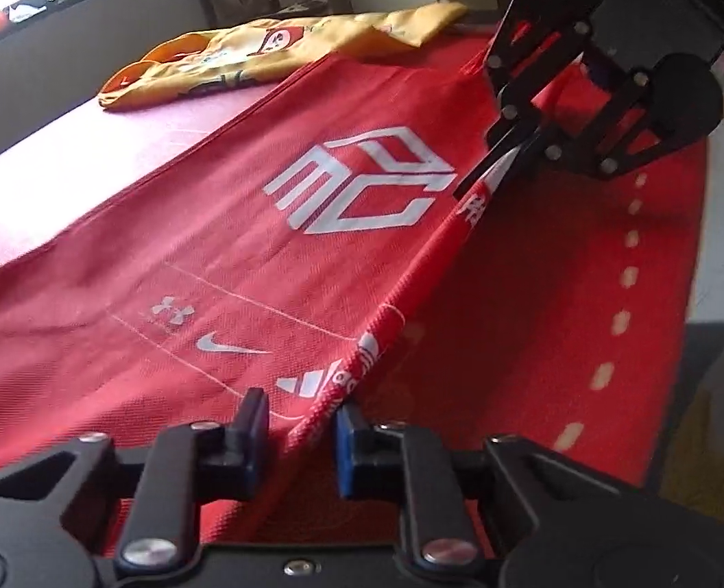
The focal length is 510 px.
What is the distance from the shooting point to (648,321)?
7.00 inches

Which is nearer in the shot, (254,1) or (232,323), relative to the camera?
(232,323)

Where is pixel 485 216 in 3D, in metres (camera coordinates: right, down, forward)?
(0.061, -0.038, 0.245)

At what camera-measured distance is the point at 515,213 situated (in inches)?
9.55

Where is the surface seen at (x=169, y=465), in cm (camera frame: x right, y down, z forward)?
(-3.3, 3.0, 8.1)

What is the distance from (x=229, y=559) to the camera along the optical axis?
58mm

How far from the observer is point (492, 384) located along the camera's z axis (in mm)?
172

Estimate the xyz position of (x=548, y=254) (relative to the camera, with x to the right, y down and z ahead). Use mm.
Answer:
(83, -17, 216)

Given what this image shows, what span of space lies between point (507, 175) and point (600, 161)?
48mm

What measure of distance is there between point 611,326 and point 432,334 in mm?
71

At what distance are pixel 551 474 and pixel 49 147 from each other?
0.656 metres

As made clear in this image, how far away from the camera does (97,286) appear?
0.236 m

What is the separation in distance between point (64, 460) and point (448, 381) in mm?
129

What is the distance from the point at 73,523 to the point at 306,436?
83 millimetres

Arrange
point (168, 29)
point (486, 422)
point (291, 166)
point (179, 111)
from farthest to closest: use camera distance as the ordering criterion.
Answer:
point (168, 29), point (179, 111), point (291, 166), point (486, 422)

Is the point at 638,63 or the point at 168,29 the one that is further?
the point at 168,29

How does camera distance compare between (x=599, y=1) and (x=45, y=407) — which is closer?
(x=45, y=407)

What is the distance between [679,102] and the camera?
203mm

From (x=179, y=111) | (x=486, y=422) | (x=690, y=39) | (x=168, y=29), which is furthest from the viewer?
(x=168, y=29)

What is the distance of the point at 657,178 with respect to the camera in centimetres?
24.5

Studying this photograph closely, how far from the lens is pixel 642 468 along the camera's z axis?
0.137 meters

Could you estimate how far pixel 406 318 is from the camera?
182 mm

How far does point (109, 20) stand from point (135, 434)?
5.417 ft
